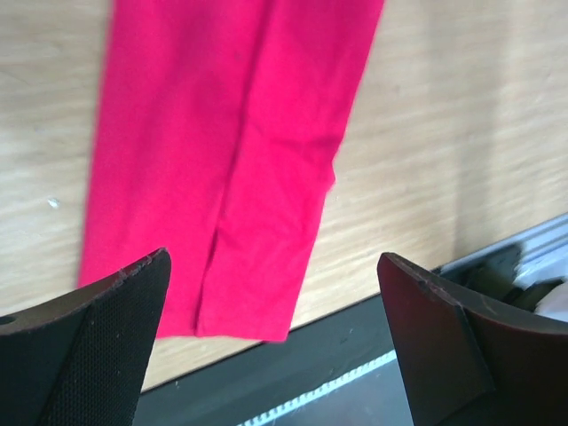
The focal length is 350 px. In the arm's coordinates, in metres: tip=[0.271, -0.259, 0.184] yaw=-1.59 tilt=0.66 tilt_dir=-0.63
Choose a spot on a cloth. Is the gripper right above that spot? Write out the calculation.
Cloth: at (227, 97)
Going straight down, the gripper lands at: (197, 173)
Offset right in the image ≈ 0.029 m
Offset up in the image ≈ 0.061 m
Image right, in the arm's axes = (cos(yaw), sin(yaw)) = (cos(-1.59), sin(-1.59)) = (-0.019, -1.000)
Image up, in the arm's axes = (-sin(yaw), cos(yaw)) = (1.000, -0.019)
Move = offset right × image right + offset up × image up = 0.029 × (-0.019, -1.000) + 0.061 × (1.000, -0.019) = (0.060, -0.030) m
New position = tip + move = (0.271, -0.259) + (0.060, -0.030) = (0.331, -0.289) m
Distance to move = √(0.060² + (-0.030)²) = 0.067 m
Lined up (within 0.02 m)? 0.067 ≥ 0.02, so no
